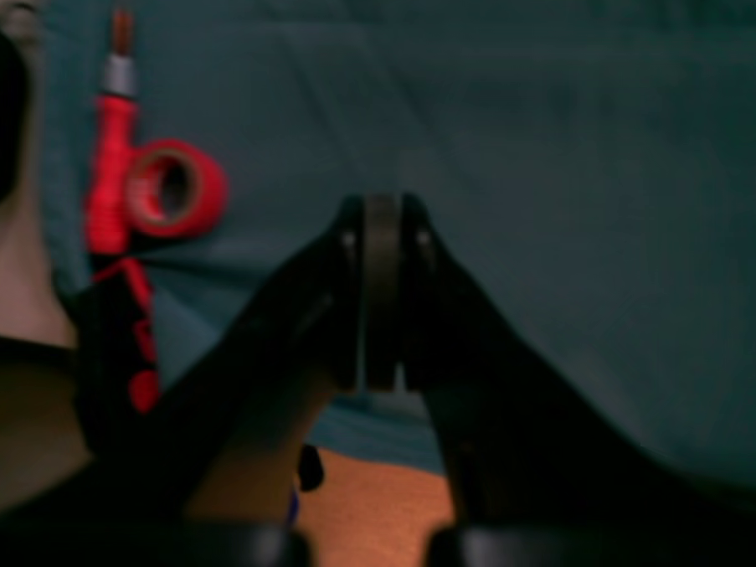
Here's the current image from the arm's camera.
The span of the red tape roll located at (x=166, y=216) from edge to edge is 0.049m.
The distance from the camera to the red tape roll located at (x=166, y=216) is 0.229m.
